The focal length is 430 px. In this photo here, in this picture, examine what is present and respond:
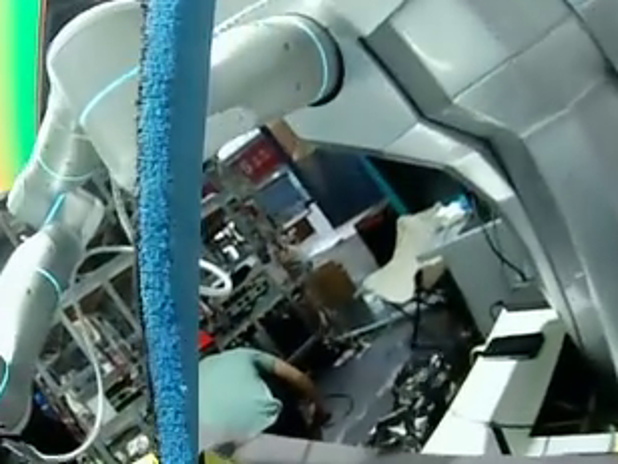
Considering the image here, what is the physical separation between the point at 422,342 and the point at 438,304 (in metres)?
0.357

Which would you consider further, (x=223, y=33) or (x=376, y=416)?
(x=376, y=416)

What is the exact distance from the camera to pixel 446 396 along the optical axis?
147.4 cm

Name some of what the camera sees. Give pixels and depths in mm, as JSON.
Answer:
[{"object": "insole", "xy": [177, 260], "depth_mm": 56}]

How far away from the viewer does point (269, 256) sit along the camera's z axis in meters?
3.007

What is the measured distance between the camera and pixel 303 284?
3130 millimetres

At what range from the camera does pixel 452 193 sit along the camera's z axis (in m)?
1.221

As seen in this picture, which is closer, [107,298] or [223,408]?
[223,408]

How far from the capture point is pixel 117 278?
7.425 feet

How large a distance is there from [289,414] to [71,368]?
1.340m

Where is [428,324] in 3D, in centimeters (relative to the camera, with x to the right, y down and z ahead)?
(74.8, 53.1, 249.8)

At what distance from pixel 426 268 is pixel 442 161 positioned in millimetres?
1624

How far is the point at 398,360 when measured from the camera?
2.376 meters

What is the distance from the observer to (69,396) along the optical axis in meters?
2.025

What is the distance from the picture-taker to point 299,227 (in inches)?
204.99

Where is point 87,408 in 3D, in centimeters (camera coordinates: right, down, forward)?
(-125.3, 101.1, 205.0)

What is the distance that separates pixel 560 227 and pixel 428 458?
0.344 metres

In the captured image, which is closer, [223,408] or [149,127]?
[149,127]
